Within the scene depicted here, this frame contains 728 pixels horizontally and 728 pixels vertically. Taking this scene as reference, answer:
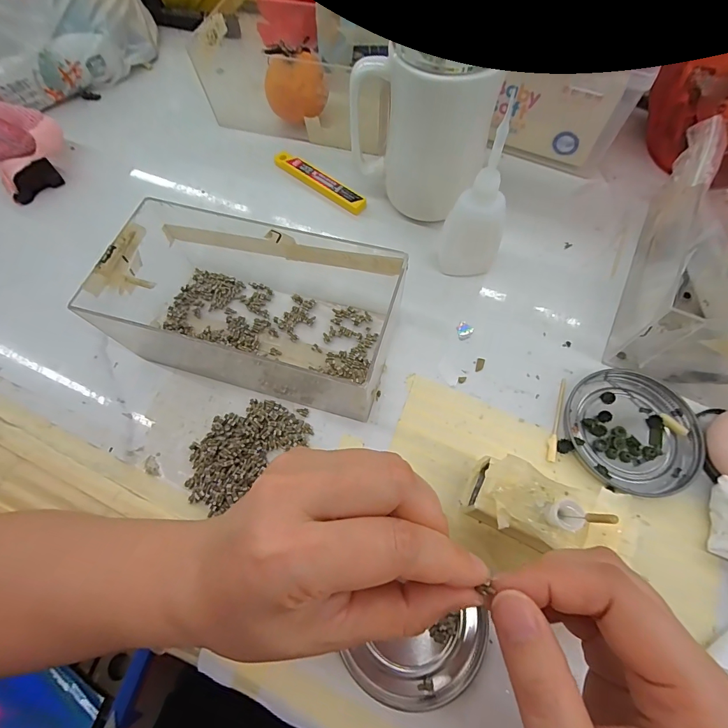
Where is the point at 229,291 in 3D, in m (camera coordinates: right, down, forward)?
(-0.105, -0.057, 0.296)

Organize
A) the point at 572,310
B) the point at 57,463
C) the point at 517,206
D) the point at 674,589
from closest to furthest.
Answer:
the point at 674,589
the point at 57,463
the point at 572,310
the point at 517,206

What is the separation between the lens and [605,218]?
32.3 centimetres

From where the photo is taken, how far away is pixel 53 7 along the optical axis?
0.368m

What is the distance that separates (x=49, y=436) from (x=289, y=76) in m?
0.344

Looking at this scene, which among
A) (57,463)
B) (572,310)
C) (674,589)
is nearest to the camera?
(674,589)

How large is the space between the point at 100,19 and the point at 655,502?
64.9cm

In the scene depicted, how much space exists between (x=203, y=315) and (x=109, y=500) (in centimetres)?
13.8

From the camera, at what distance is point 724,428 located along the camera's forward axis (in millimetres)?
229

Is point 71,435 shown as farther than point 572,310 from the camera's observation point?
No

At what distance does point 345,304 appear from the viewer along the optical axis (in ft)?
0.943

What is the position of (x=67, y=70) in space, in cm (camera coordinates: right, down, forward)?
(-30.2, -29.9, 38.9)

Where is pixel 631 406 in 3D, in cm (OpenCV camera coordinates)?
(17.9, 2.8, 25.5)

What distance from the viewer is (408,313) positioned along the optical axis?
0.285m

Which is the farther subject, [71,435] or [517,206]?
[517,206]

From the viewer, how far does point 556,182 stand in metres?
0.340

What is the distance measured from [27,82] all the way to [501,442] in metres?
0.549

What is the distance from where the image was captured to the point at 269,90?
34.9 cm

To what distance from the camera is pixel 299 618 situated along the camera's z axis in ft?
0.438

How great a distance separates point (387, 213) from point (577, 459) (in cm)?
24.1

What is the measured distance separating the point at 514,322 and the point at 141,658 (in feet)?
1.601

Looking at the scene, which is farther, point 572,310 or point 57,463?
point 572,310

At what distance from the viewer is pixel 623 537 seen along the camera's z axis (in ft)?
0.630
